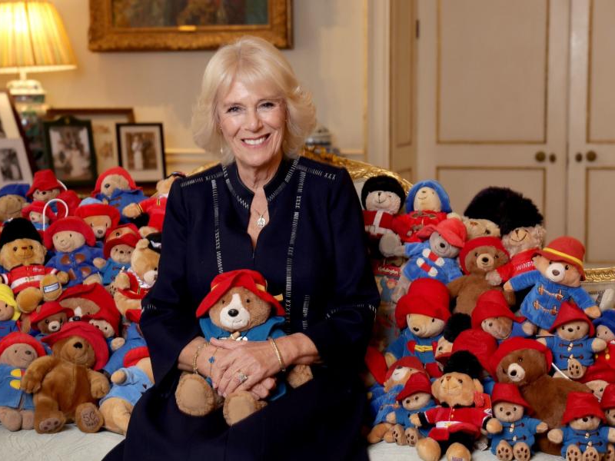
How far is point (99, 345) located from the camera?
232 cm

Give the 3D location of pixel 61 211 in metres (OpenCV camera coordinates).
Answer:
(-0.85, -0.06, 2.80)

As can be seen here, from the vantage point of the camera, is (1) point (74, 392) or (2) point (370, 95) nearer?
(1) point (74, 392)

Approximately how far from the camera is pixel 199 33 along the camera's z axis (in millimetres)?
4664

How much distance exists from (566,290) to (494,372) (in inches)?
11.1

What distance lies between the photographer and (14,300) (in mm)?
2495

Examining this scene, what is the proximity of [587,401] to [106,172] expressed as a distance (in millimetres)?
1815

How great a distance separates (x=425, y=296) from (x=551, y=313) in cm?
33

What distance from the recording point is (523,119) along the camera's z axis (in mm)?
5272

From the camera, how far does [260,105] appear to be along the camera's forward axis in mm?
2113

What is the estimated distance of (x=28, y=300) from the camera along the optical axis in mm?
2456

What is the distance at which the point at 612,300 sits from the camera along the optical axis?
7.24 ft

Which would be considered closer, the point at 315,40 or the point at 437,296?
the point at 437,296

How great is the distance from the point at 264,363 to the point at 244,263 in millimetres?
286

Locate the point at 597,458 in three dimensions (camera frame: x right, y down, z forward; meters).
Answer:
(0.64, 0.50, 1.81)

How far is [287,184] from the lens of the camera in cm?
216

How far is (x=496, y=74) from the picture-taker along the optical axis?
5.26 metres

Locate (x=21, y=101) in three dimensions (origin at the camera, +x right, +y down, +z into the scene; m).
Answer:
(-1.55, -0.70, 4.38)

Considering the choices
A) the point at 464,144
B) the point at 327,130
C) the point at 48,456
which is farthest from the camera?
the point at 464,144

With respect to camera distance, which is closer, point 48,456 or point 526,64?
point 48,456

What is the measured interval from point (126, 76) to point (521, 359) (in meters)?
3.47

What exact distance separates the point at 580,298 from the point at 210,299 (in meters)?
0.93

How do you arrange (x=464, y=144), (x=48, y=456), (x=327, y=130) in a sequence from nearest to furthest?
(x=48, y=456) < (x=327, y=130) < (x=464, y=144)
